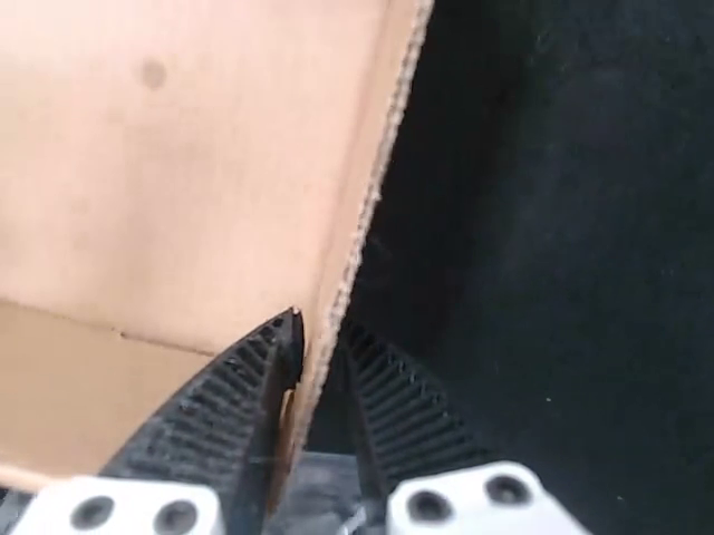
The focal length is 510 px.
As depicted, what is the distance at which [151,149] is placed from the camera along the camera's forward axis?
0.16 m

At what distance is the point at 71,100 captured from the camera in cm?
16.2

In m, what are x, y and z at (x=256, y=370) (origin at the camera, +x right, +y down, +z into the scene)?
(-0.021, 0.024, 0.111)

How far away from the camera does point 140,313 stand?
0.540 feet

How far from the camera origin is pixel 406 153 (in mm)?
153

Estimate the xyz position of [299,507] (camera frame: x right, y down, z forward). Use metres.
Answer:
(-0.016, 0.077, 0.158)

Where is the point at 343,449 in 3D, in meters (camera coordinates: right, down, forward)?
(-0.002, 0.060, 0.162)

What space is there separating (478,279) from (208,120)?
0.10 metres

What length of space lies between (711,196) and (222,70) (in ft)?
0.51

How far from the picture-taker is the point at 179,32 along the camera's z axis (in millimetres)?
158

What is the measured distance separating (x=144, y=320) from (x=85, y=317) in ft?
0.06

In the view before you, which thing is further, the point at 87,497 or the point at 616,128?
the point at 616,128

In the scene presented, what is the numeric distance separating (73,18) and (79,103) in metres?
0.03

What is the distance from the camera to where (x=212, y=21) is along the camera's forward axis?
158 millimetres

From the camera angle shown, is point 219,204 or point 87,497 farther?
point 219,204

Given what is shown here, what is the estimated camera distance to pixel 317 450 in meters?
0.16

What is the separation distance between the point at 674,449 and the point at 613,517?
0.03m

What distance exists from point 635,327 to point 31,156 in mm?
197

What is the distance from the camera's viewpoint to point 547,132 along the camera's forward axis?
15.1 centimetres

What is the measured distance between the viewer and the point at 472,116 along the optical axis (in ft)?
0.50
